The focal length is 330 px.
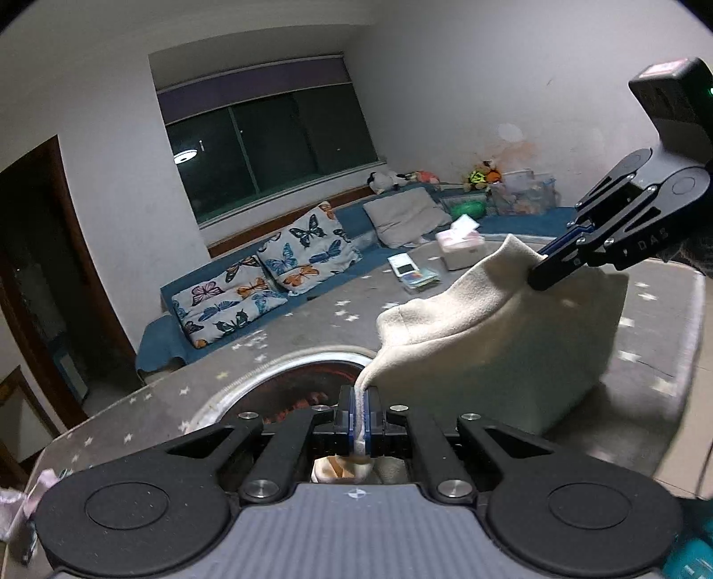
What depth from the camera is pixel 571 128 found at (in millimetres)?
1548

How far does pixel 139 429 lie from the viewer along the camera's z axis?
384mm

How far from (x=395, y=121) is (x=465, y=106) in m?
0.856

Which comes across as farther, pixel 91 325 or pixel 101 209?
pixel 91 325

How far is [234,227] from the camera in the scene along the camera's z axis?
2334 mm

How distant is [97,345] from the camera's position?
2.679 meters

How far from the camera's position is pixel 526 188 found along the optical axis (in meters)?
1.850

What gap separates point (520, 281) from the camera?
0.191 meters

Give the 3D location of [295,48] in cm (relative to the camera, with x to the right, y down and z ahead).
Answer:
(-60.7, -257.1, 241.6)

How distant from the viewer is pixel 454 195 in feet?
7.776

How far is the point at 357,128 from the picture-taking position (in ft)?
10.076

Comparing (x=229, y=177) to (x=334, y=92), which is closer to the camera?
(x=229, y=177)

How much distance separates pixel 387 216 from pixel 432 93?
1.213 meters

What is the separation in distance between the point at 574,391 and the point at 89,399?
125.33 inches

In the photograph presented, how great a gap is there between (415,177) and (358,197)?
1.755 ft

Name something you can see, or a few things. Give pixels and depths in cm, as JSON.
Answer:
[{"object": "cream fleece garment", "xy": [481, 339], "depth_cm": 18.2}]

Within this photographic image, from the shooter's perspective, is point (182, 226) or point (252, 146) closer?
point (182, 226)

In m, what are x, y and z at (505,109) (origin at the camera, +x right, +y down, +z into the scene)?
(1.051, -1.446, 1.865)
